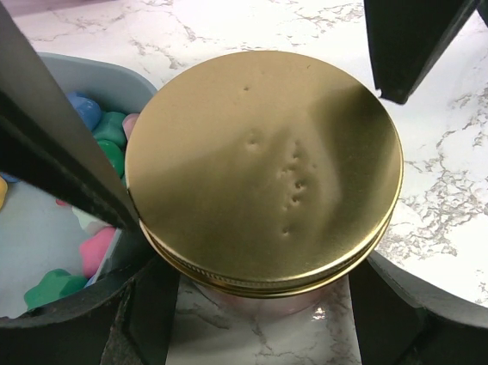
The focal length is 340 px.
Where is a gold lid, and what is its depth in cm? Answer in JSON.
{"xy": [265, 156], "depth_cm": 9.9}
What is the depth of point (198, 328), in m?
0.140
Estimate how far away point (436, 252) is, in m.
0.158
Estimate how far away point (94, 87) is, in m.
0.157
